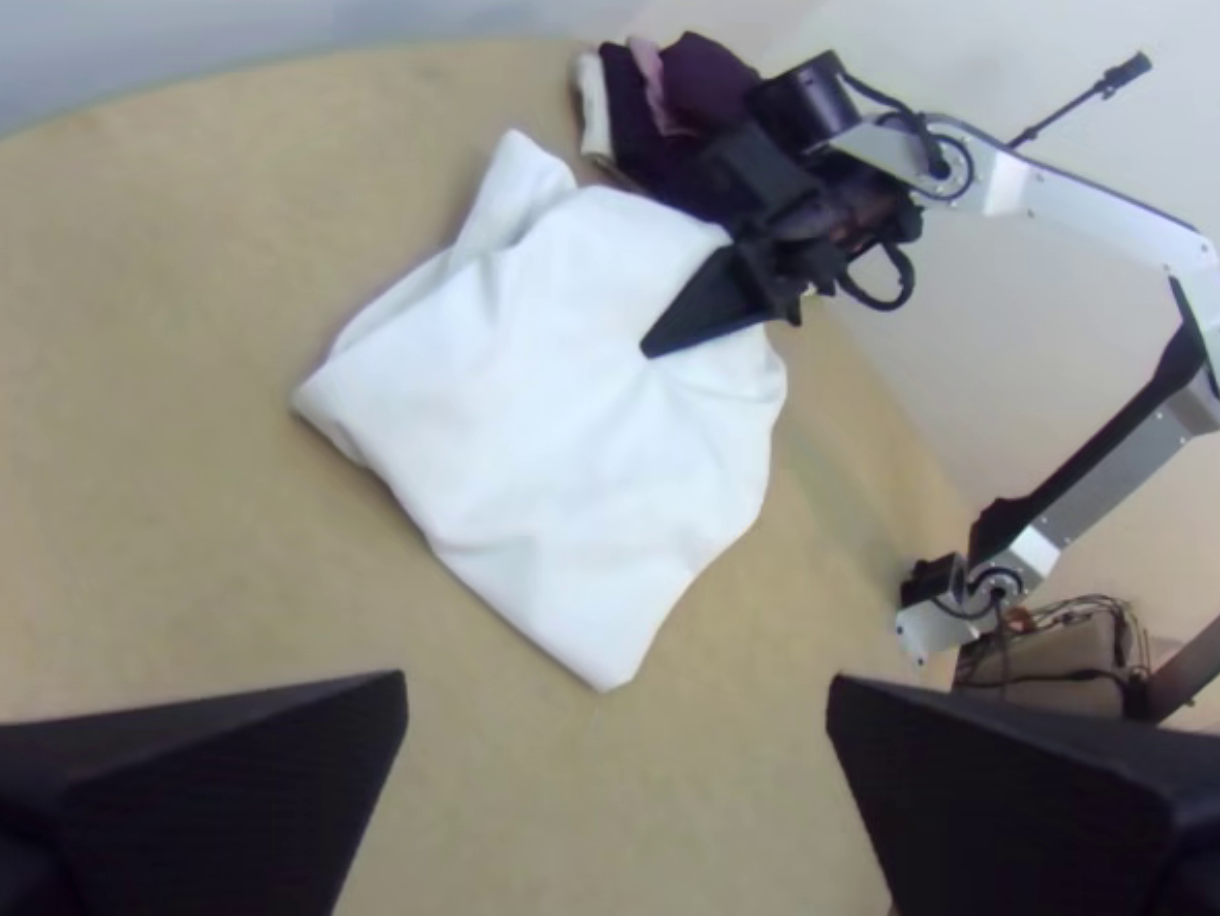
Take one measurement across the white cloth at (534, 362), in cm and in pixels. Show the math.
Real size ≈ 25.1 cm
Opposite edges: (416, 270), (745, 528)
Apparent size = sqrt((745 - 416)^2 + (528 - 270)^2) = 418 px
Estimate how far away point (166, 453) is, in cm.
27.2
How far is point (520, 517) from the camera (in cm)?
35.8
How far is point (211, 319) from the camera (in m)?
0.308
